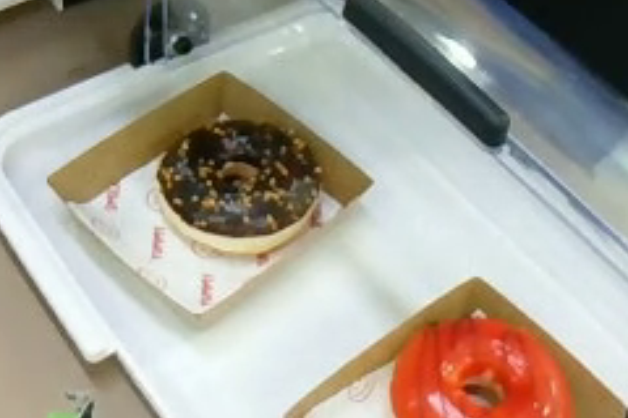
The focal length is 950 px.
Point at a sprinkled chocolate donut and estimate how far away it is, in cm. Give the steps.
Pixel: (239, 178)
Endpoints: (160, 186), (320, 186)
Span in the image = 320 - 160 = 160 px
Real span ~ 9.2 cm
Distance = focal length * real span / span in the image = 950 * 9.2 / 160 = 54.6 cm
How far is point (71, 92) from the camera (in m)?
0.574
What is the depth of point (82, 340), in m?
0.463
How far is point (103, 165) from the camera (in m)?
0.544
